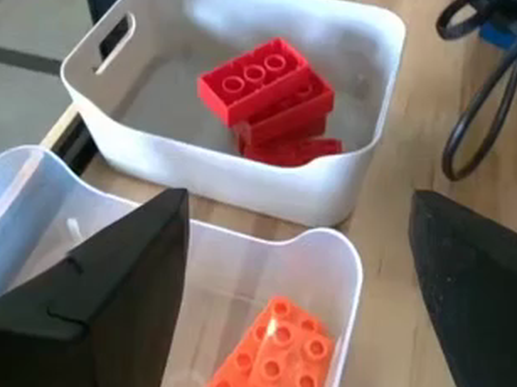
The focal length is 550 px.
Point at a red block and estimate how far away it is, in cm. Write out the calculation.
Position in the image: (260, 78)
Edge pixels: (207, 105), (304, 57)
Size in the image = √((304 - 207)² + (105 - 57)²) = 108 px
Actual size ≈ 7.0 cm
Distance = focal length · actual size / size in the image = 550 · 7.0 / 108 = 35.6 cm
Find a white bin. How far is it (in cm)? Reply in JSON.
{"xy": [199, 17], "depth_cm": 42.6}
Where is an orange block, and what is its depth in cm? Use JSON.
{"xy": [293, 355], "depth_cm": 25.6}
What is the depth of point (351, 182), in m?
0.31
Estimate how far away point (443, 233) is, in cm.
9.1
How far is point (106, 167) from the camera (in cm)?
38.0
